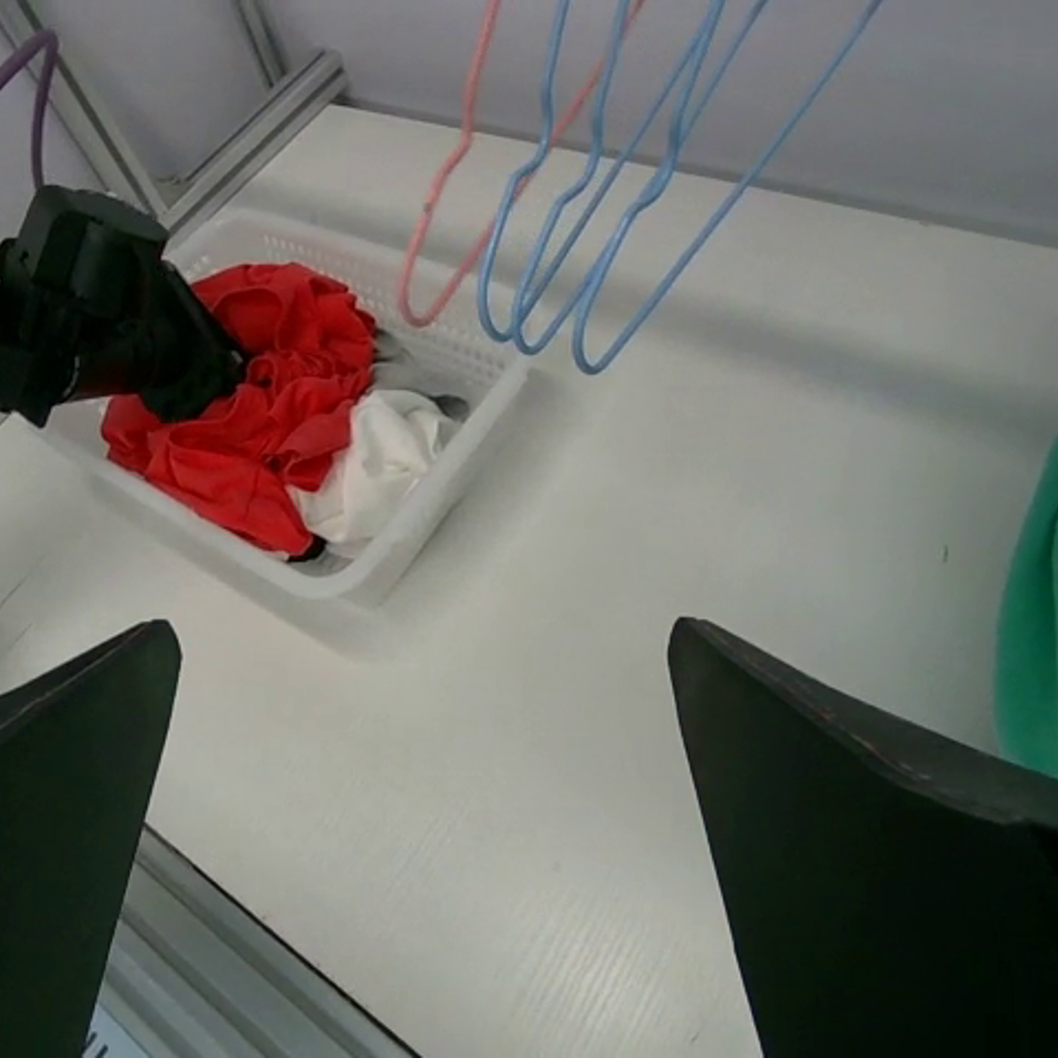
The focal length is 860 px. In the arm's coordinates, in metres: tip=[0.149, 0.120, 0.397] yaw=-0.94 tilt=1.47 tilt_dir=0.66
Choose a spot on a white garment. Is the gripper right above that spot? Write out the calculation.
White garment: at (404, 430)
Going straight down, the gripper lands at: (593, 955)
Gap right in the picture ≈ -0.088 m
Gap up in the picture ≈ 0.317 m
Picture right, in the arm's axes = (cos(yaw), sin(yaw)) = (cos(-0.94), sin(-0.94)) = (0.590, -0.808)
Picture up, in the arm's axes = (-sin(yaw), cos(yaw)) = (0.808, 0.590)
Move = gap right * picture right + gap up * picture up = -0.088 * (0.590, -0.808) + 0.317 * (0.808, 0.590) = (0.204, 0.258) m
Target = tip + move = (0.149, 0.120) + (0.204, 0.258) = (0.353, 0.378) m
Distance to move = sqrt(0.204^2 + 0.258^2) = 0.329 m
Lined up (within 0.02 m)? 0.329 >= 0.02, so no
